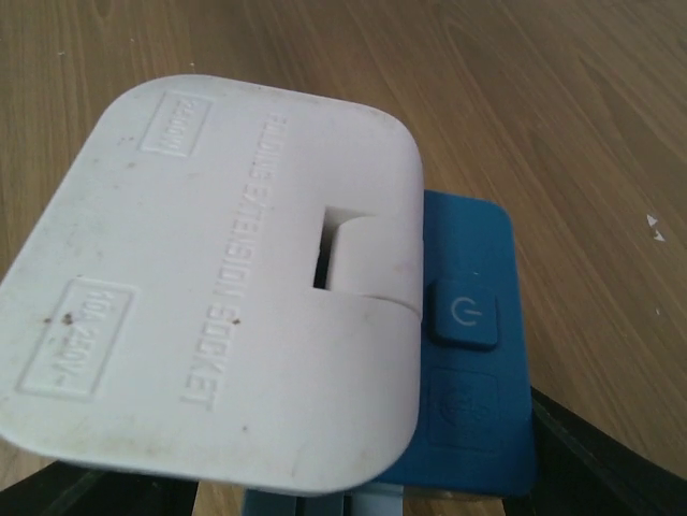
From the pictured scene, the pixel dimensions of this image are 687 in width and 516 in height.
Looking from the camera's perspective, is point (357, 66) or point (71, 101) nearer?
point (71, 101)

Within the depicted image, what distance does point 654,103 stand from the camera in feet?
0.85

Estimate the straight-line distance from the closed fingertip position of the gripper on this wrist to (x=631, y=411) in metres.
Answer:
0.13

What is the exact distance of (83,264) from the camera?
57 mm

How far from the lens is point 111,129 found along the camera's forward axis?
0.226 ft

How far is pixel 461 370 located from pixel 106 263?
0.06 meters

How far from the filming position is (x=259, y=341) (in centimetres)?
5.6

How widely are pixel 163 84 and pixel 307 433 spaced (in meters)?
0.06

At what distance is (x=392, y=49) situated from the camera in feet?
0.83

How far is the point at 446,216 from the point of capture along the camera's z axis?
0.288ft

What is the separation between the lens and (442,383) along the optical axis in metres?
0.07

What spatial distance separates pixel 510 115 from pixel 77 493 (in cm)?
25.1

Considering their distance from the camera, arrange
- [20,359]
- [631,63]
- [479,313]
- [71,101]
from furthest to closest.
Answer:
1. [631,63]
2. [71,101]
3. [479,313]
4. [20,359]

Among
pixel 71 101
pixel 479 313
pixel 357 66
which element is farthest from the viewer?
pixel 357 66

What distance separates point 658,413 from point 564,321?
0.156ft

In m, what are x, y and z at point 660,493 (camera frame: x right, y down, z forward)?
(0.040, 0.029, 0.053)

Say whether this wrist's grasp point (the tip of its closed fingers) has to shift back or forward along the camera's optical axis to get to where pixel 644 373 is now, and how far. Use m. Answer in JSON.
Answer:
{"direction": "forward", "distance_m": 0.075}

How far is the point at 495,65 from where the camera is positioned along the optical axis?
0.26 meters

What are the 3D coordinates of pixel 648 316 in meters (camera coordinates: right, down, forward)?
(0.135, 0.025, 0.184)

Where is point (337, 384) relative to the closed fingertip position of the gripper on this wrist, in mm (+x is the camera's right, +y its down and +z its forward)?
(-1, -17, -41)

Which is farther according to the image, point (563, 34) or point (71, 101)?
point (563, 34)

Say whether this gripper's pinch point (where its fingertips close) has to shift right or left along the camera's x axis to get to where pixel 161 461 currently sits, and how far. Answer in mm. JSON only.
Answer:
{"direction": "left", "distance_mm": 22}

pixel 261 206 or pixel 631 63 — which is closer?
pixel 261 206

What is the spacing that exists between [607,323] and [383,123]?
0.16m

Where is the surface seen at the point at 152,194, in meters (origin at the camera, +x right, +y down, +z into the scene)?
(-0.029, -0.010, 0.064)

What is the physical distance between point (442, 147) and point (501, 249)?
0.14m

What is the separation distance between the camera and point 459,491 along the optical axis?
2.55 inches
